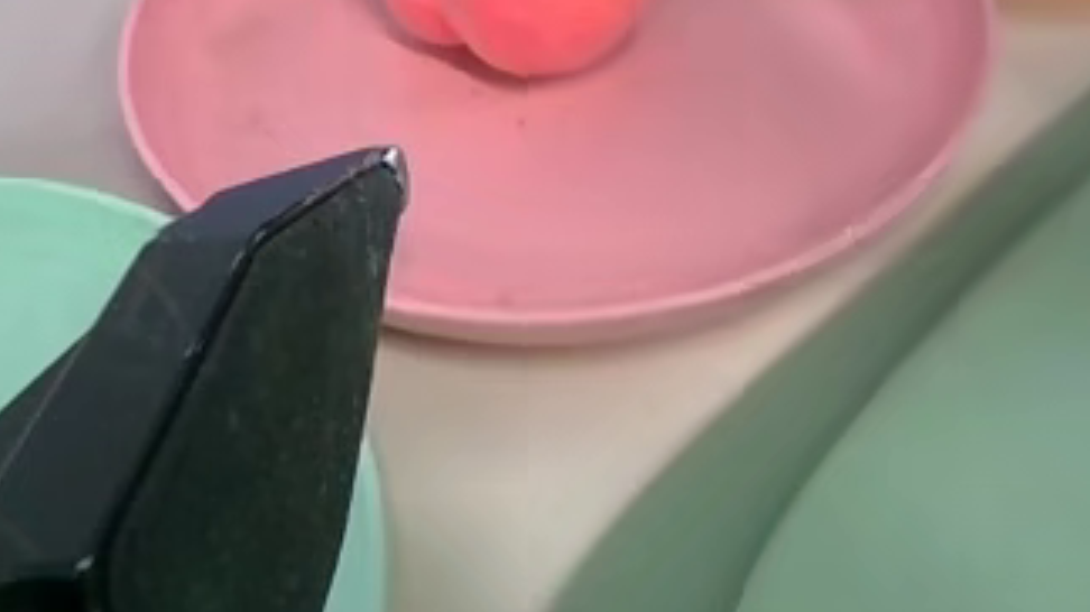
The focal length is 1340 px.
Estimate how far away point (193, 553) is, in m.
0.066
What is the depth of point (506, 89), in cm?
30.7
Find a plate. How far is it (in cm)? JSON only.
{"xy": [620, 200], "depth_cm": 28.0}
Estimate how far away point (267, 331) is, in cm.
7.6
